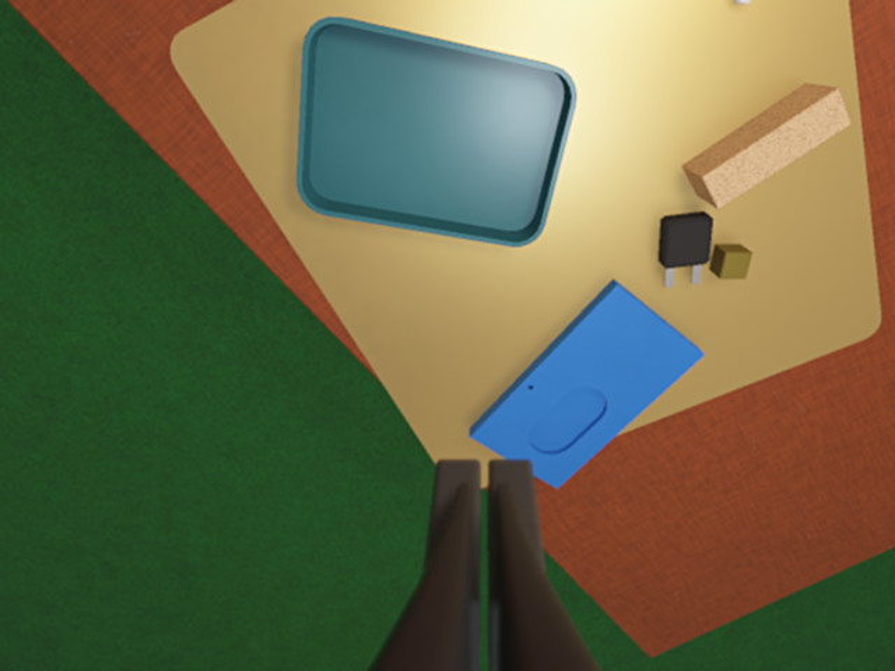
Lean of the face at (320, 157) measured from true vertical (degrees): 90
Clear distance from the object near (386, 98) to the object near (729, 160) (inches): 3.8
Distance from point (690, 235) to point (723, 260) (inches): 1.4
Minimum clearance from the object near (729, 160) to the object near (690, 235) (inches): 0.5
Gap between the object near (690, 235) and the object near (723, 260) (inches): 0.3
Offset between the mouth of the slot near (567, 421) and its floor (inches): 0.2
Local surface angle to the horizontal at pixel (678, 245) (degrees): 0
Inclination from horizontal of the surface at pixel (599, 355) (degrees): 0
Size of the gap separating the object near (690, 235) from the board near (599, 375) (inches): 0.8
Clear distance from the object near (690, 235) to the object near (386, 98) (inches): 3.7
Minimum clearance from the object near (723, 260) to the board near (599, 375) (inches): 2.1
